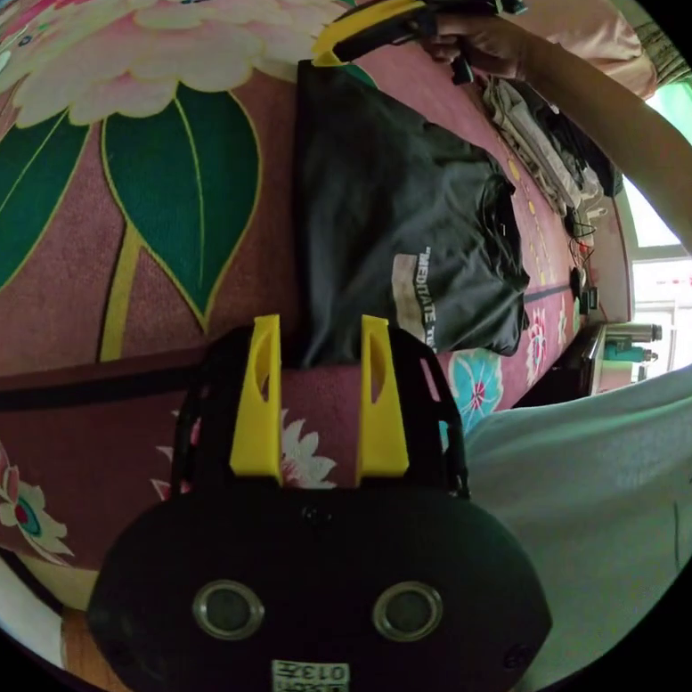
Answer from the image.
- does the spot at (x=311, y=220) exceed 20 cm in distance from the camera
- no
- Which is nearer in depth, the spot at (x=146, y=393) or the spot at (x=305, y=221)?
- the spot at (x=146, y=393)
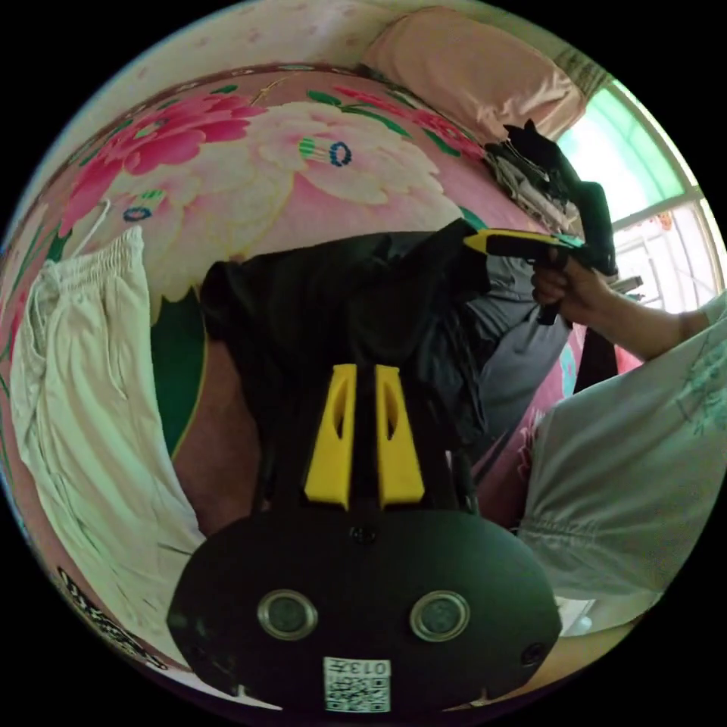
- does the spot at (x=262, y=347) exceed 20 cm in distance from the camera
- no
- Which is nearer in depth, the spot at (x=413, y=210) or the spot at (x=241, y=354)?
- the spot at (x=241, y=354)
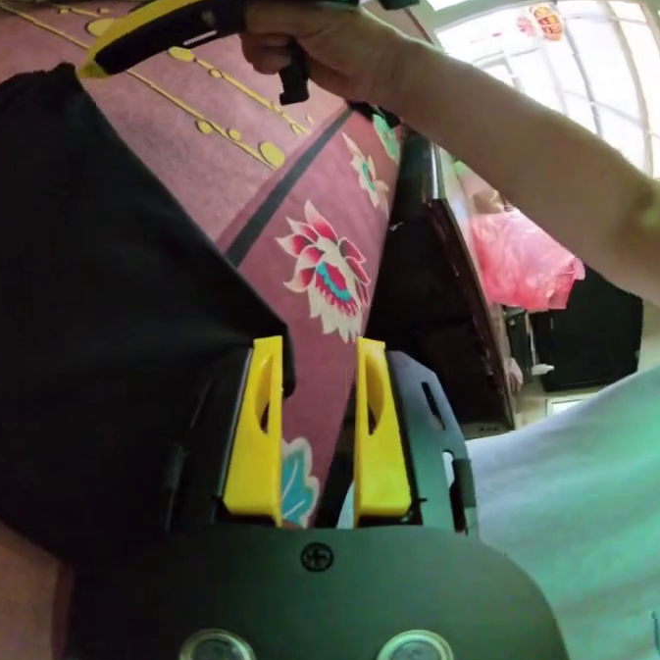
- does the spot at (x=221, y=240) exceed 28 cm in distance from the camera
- no
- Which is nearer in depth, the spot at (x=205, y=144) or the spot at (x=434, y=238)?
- the spot at (x=205, y=144)
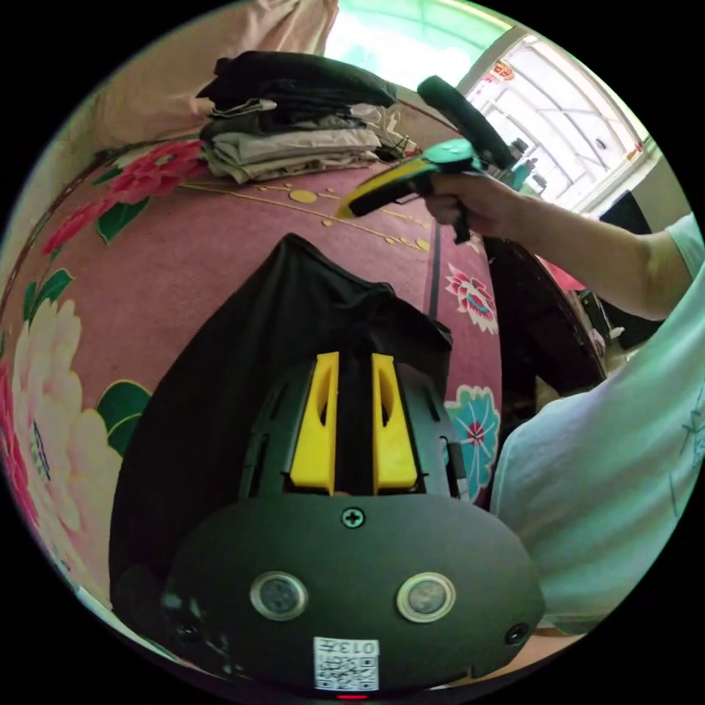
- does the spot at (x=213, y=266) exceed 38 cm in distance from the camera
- no
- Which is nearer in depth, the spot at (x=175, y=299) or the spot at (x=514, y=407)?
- the spot at (x=175, y=299)
